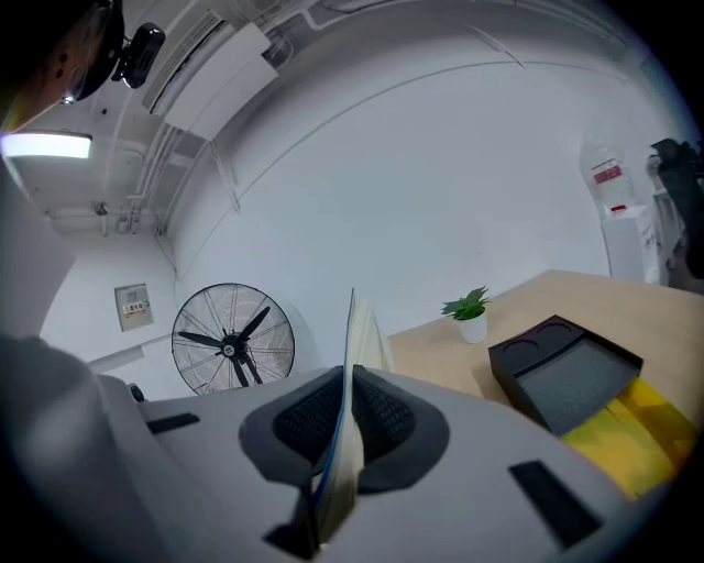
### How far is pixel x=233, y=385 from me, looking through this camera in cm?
77.4 cm

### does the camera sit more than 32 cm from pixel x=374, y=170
yes

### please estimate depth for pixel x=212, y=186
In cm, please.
122.7 cm

